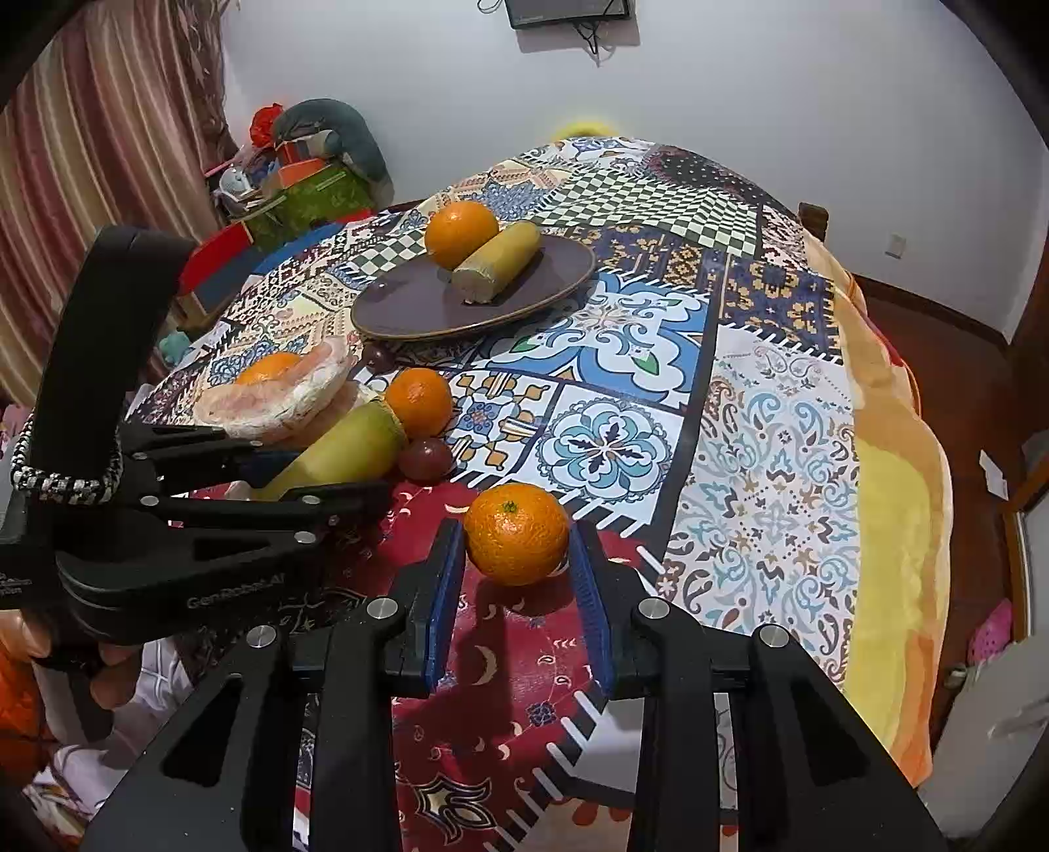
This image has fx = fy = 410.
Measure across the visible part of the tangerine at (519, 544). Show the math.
Real span ≈ 3.2 cm
Edge pixels: (508, 483), (528, 586)
Span in the image = √((528 - 508)² + (586 - 483)²) = 105 px
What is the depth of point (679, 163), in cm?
48.0
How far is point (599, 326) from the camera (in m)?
0.240
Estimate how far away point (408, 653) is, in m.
0.068
